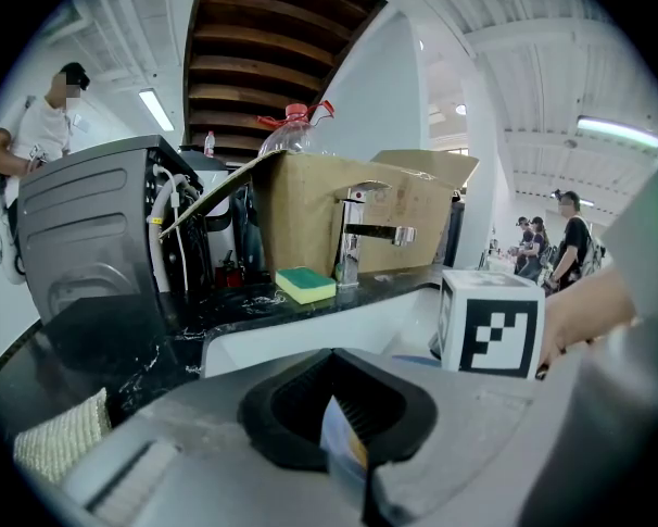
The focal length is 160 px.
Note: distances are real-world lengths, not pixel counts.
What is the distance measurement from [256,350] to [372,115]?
1.380 meters

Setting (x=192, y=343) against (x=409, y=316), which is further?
(x=409, y=316)

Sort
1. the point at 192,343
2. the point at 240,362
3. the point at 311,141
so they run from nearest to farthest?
the point at 192,343 → the point at 240,362 → the point at 311,141

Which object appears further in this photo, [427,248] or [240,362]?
[427,248]

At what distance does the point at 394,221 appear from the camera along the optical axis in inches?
14.56

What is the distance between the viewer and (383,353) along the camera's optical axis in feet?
1.002

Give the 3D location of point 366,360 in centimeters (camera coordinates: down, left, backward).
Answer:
(5.4, -2.1, -8.3)

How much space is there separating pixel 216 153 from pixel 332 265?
2.259 metres

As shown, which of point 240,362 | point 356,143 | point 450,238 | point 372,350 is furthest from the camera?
point 450,238

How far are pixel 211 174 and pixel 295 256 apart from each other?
97.9 centimetres

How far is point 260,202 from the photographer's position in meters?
0.371

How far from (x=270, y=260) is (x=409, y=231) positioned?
0.344 meters

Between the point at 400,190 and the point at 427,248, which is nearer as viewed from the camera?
the point at 400,190

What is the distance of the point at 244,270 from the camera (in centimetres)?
129.2

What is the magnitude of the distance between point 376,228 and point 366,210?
13.8 centimetres

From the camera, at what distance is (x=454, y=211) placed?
1212 millimetres

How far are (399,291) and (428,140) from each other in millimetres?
912

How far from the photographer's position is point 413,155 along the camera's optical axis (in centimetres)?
65.9

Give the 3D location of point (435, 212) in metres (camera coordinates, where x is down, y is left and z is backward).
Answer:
(-0.154, -0.322, -0.433)

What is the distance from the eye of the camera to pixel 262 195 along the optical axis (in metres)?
0.345

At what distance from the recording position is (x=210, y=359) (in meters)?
0.129

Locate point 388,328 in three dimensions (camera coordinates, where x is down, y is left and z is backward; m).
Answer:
(0.130, -0.118, -0.304)

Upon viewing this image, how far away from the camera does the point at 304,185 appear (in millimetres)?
257
